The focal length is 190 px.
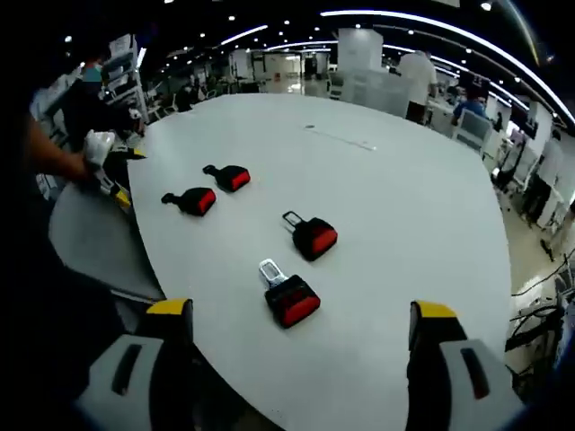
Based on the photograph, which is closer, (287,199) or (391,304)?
(391,304)

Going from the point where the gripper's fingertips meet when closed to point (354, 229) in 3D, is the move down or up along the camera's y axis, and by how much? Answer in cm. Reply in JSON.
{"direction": "up", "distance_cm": 4.6}

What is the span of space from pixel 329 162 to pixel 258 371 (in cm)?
46.3

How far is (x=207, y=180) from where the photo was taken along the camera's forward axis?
481 mm

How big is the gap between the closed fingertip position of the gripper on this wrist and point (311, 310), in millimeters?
77

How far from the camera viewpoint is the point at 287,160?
0.51 meters

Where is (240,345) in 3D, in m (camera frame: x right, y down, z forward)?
(-0.062, 0.145, 0.178)

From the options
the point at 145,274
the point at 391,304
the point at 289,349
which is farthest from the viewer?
the point at 145,274

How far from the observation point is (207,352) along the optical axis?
16.8cm

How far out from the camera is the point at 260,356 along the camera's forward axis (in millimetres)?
167

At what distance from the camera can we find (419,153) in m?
0.50

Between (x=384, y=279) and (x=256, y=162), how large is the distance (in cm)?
44.6

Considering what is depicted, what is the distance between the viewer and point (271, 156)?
540mm

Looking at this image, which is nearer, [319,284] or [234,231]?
[319,284]

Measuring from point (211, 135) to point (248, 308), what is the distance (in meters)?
0.98

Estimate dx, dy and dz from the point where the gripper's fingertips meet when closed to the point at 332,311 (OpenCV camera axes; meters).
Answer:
(0.041, 0.046, 0.076)

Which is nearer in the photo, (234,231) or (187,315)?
(187,315)

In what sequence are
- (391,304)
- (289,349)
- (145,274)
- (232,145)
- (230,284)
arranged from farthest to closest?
(232,145) > (145,274) > (230,284) > (391,304) > (289,349)

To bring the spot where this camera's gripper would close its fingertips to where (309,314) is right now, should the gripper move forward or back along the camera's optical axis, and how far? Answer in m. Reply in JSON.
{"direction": "forward", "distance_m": 0.072}

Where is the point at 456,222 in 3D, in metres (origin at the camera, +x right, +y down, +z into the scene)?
(0.320, 0.005, 0.273)

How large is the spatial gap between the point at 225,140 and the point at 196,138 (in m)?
0.32

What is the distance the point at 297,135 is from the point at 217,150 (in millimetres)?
318

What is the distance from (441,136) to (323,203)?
85.0 centimetres

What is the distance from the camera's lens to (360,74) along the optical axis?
231.7cm

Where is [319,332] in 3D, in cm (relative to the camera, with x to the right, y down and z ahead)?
(2.8, 12.6, 18.4)

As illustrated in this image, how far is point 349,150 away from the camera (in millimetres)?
525

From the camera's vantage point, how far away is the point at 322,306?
208 mm
